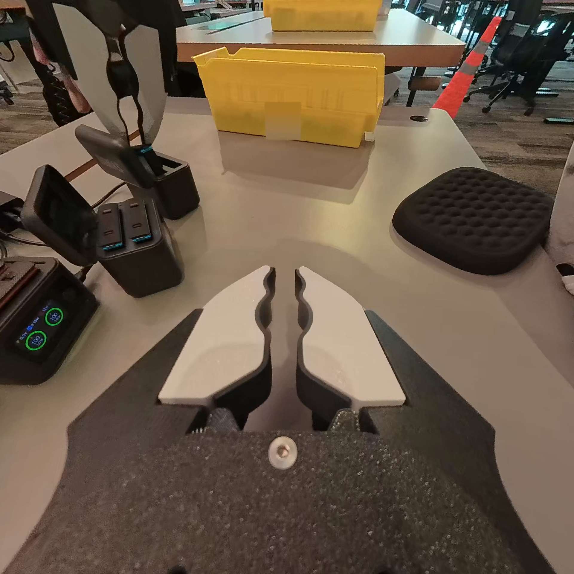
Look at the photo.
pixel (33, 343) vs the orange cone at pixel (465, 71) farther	The orange cone at pixel (465, 71).
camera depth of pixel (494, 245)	22.2 cm.
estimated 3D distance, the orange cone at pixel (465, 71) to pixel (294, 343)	265.8 cm.
